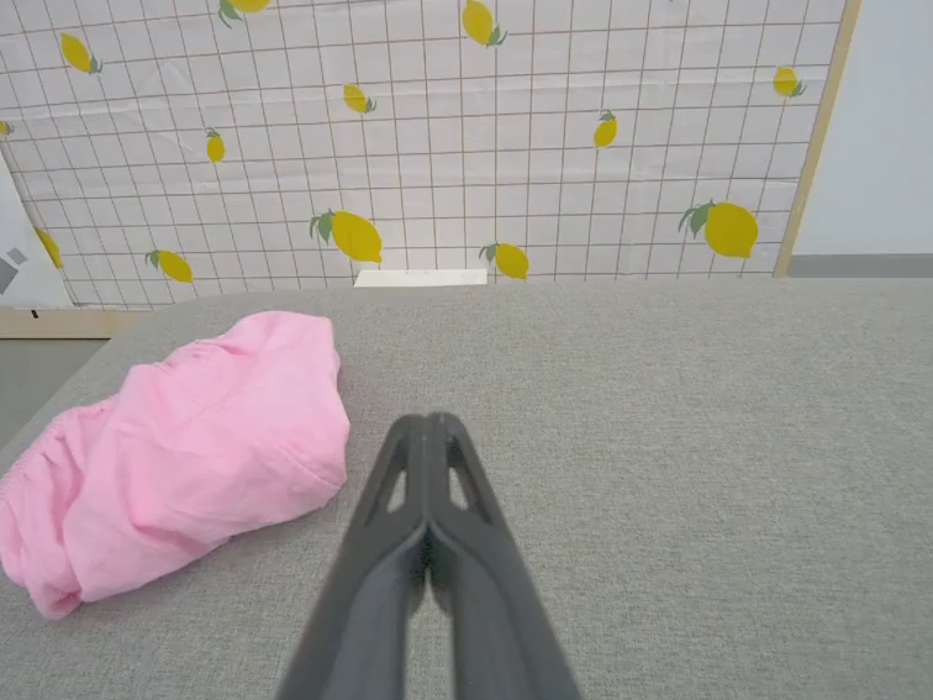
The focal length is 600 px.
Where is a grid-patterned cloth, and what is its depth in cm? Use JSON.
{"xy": [473, 167], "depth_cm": 90.7}
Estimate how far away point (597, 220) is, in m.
0.93
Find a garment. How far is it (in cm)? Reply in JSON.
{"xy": [188, 463], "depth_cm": 24.7}
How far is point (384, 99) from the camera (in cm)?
86.4
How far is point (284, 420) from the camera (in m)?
0.26
